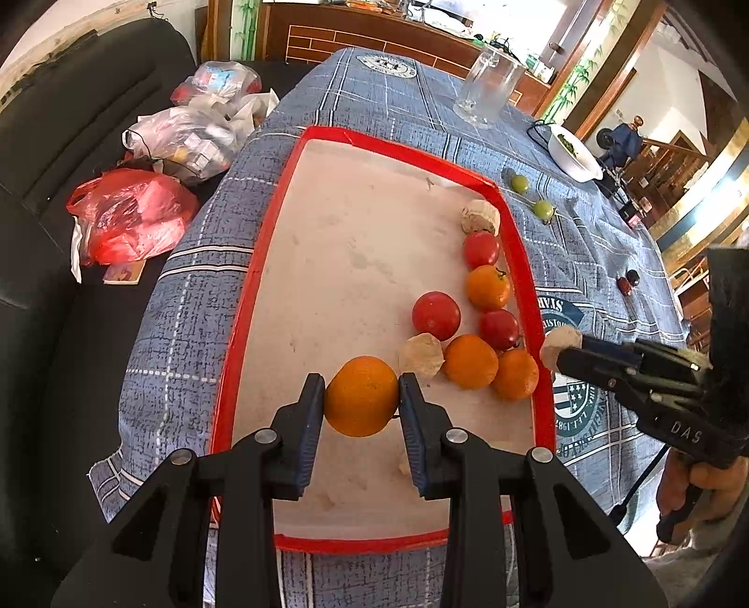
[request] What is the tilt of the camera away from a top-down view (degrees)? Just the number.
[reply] 31
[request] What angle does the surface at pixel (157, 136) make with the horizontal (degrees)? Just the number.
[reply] 43
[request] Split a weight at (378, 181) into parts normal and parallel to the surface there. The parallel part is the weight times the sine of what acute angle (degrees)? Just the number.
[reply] 3
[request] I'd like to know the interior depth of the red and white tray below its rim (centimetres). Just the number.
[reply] 2.2
